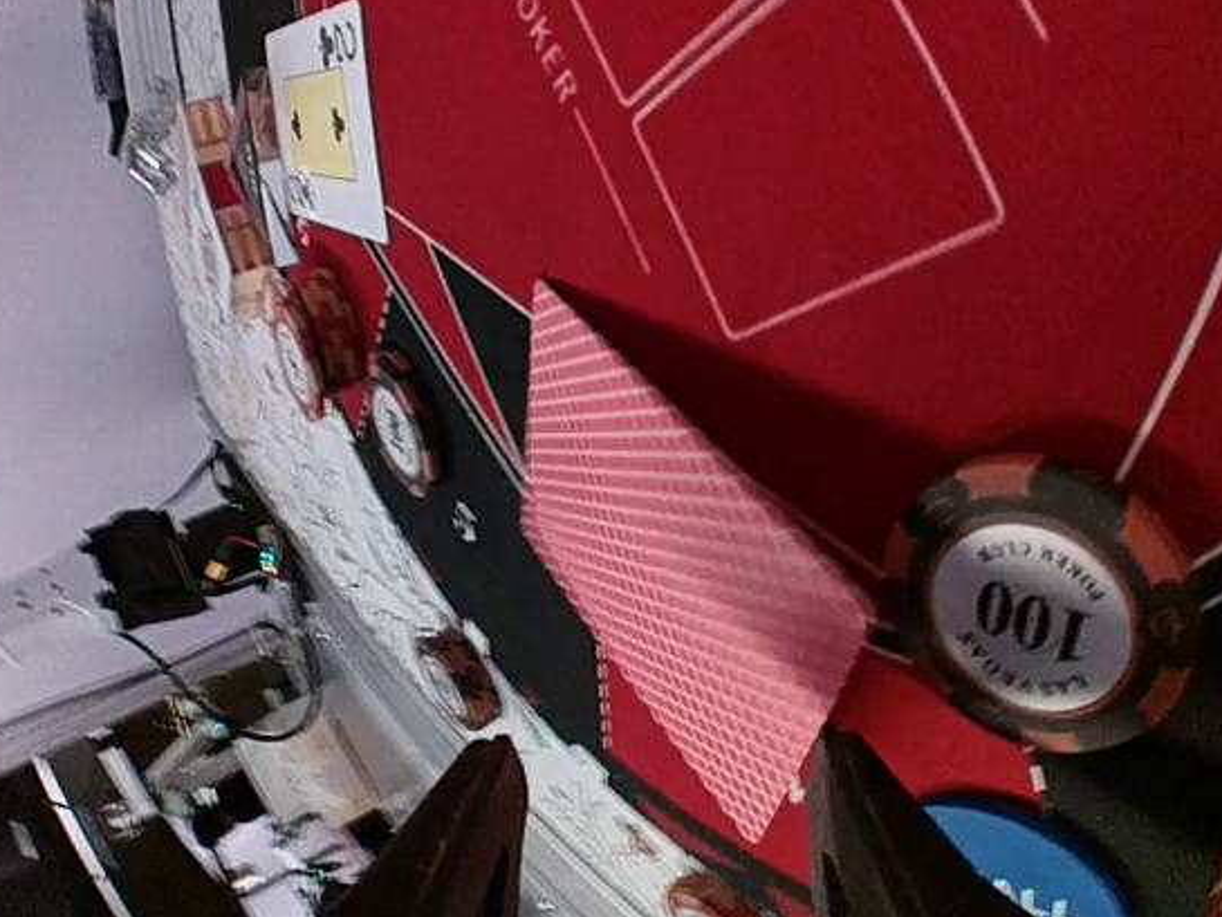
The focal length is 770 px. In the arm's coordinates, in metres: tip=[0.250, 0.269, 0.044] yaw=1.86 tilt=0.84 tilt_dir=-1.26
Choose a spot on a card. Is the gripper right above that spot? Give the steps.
Card: pixel (317, 52)
Going straight down, the gripper lands at: (799, 664)
Gap right in the image ~ -0.169 m
Gap up in the image ~ 0.090 m
Image right, in the arm's axes = (cos(yaw), sin(yaw)) = (cos(1.86), sin(1.86)) = (-0.285, 0.958)
Image up, in the arm's axes = (-sin(yaw), cos(yaw)) = (-0.958, -0.285)
Move = gap right * image right + gap up * image up = -0.169 * (-0.285, 0.958) + 0.090 * (-0.958, -0.285) = (-0.038, -0.188) m
Target = tip + move = (0.250, 0.269) + (-0.038, -0.188) = (0.212, 0.081) m
Distance to move = sqrt((-0.038)**2 + (-0.188)**2) = 0.192 m
Lined up (within 0.02 m)? 0.192 >= 0.02, so no
